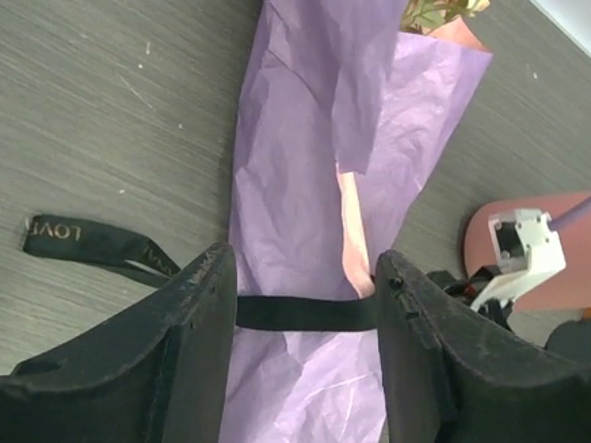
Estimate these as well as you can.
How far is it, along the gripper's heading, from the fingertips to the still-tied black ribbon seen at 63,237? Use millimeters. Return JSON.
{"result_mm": 145}

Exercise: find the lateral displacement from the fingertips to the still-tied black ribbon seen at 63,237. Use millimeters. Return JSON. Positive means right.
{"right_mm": -166}

